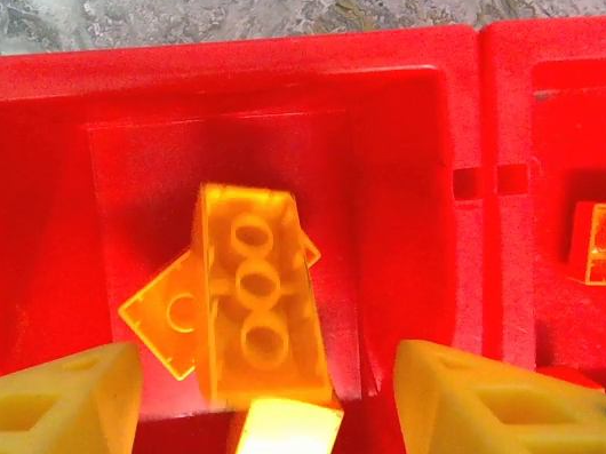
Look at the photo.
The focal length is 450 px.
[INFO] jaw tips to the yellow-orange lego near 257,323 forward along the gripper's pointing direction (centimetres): 2.6
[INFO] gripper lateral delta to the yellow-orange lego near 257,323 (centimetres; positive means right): -0.2
